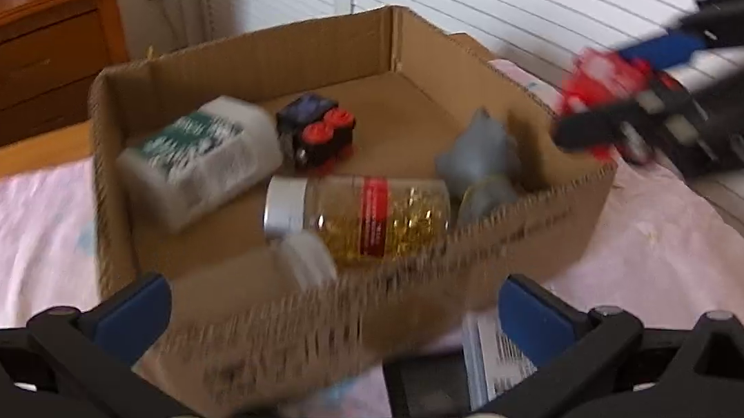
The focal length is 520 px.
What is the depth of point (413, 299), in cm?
21.3
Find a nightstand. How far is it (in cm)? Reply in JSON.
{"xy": [16, 65], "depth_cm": 91.6}
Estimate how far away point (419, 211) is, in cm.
24.5
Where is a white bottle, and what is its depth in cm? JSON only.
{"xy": [220, 150], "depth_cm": 28.3}
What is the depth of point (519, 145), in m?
0.31
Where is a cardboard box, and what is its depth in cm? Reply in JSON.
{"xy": [239, 349], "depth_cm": 18.1}
